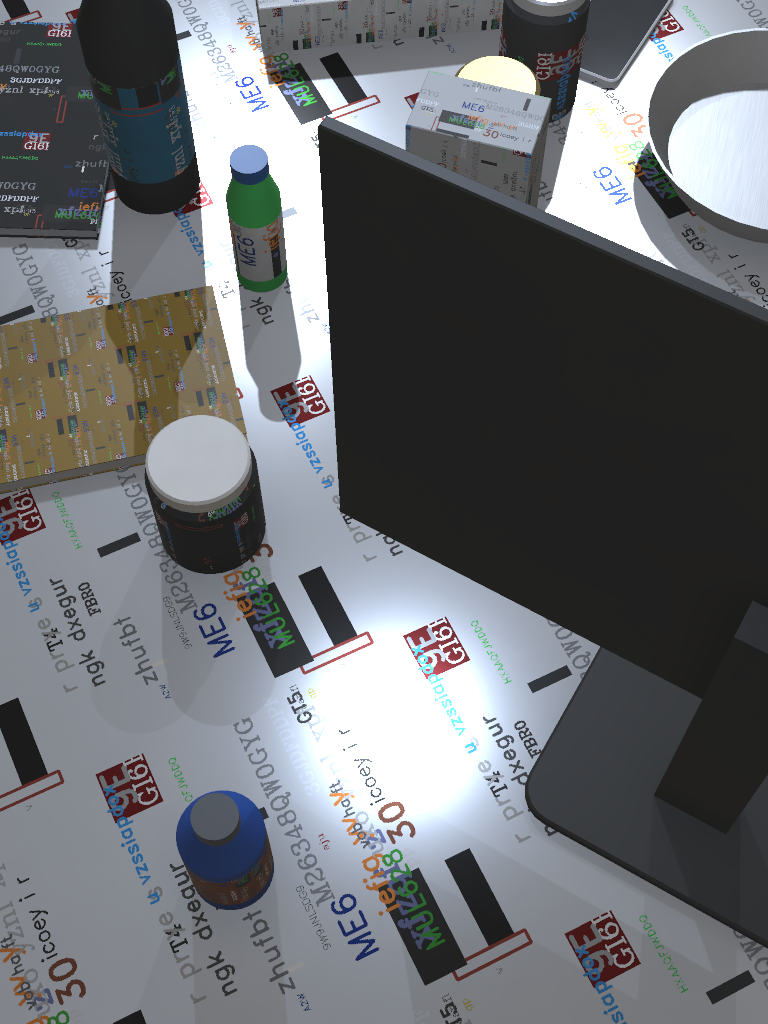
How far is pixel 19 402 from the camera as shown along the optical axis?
117.0 cm

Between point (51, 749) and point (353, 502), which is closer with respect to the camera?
point (353, 502)

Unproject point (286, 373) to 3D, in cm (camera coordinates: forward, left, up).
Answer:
(120.1, 8.1, 11.4)

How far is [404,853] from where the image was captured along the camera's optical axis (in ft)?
3.303

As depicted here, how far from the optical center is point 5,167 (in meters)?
1.294

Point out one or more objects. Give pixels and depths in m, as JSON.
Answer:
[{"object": "jar", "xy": [205, 494], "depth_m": 1.020}]

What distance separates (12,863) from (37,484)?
0.302m

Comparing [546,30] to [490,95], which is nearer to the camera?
[490,95]

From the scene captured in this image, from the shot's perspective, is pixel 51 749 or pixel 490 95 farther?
pixel 490 95

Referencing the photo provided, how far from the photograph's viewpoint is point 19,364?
46.76 inches

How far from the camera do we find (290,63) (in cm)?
137.3

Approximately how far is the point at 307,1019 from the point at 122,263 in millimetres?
651

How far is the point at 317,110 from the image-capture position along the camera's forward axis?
1.344m

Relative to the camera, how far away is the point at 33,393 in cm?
117.4

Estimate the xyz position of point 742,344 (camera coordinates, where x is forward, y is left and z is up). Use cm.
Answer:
(63.0, -15.5, 7.3)

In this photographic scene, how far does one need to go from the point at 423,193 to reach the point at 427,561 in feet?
1.601

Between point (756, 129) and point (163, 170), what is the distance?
538 millimetres

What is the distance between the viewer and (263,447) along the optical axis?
1.167m
